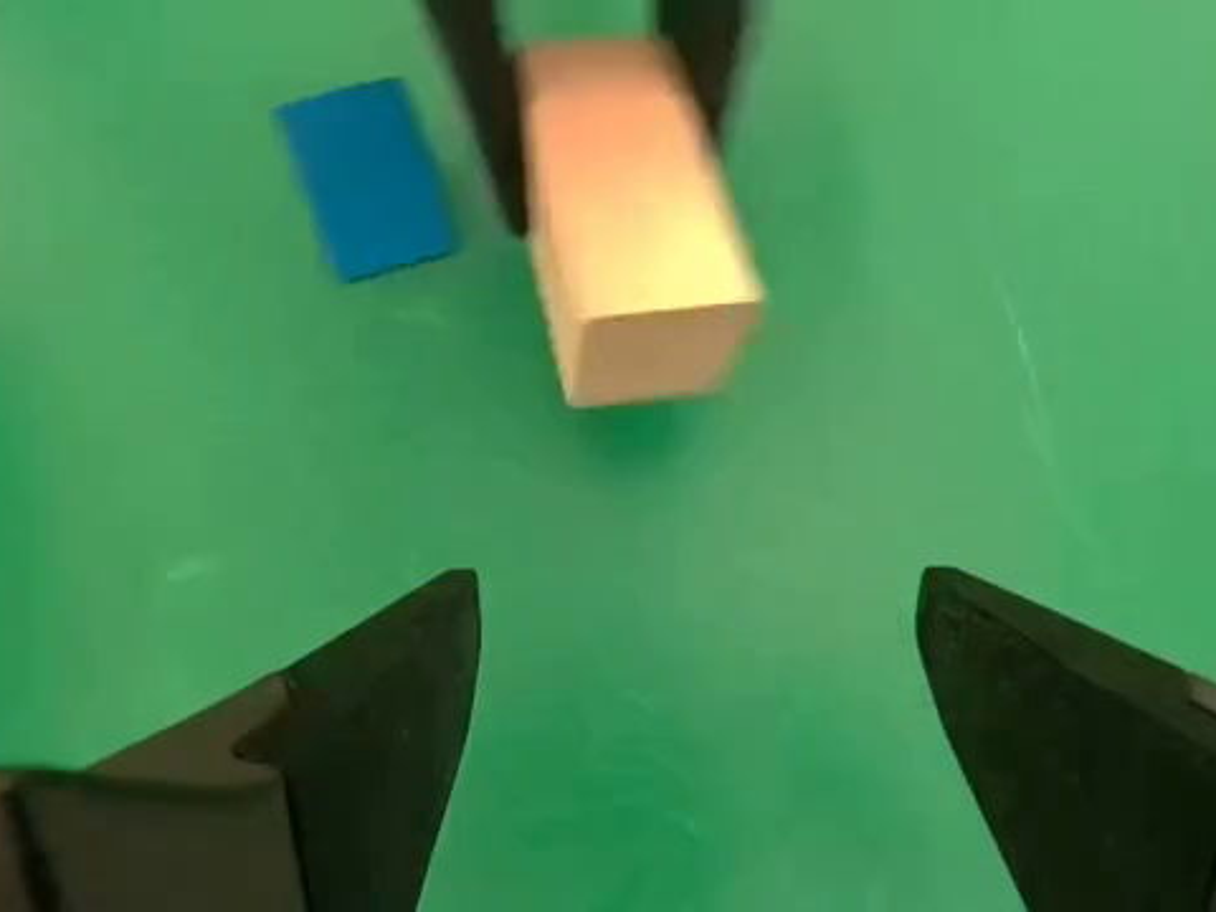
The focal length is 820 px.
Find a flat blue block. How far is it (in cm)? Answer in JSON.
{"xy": [371, 176], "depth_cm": 19.3}
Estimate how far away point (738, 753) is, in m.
0.170
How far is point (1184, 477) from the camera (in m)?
0.182
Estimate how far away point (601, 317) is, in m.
0.130
